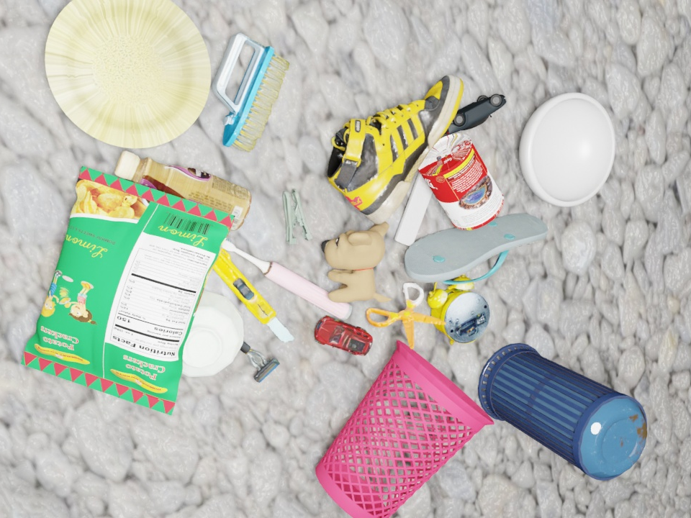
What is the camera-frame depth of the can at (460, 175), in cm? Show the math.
Edge pixels: (436, 142), (487, 223)
Physical span across the line of sight ≈ 14.0 cm
Apparent span = √((487 − 436)² + (223 − 142)²) = 96 px
Focal length ≈ 660 px
Distance from the camera = focal length × physical span ÷ apparent span = 660 × 14.0 ÷ 96 = 96.2 cm
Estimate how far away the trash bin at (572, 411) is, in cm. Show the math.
Edge pixels: (482, 371), (642, 451)
Physical span across the line of sight ≈ 28.1 cm
Apparent span = √((642 − 482)² + (451 − 371)²) = 179 px
Distance from the camera = focal length × physical span ÷ apparent span = 660 × 28.1 ÷ 179 = 103.6 cm
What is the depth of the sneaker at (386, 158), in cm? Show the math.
Edge pixels: (453, 75), (365, 215)
Physical span across the line of sight ≈ 22.9 cm
Apparent span = √((453 − 365)² + (215 − 75)²) = 165 px
Distance from the camera = focal length × physical span ÷ apparent span = 660 × 22.9 ÷ 165 = 91.6 cm
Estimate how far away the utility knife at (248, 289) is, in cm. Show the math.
Edge pixels: (217, 256), (286, 342)
Physical span across the line of sight ≈ 15.3 cm
Apparent span = √((286 − 217)² + (342 − 256)²) = 110 px
Distance from the camera = focal length × physical span ÷ apparent span = 660 × 15.3 ÷ 110 = 91.8 cm
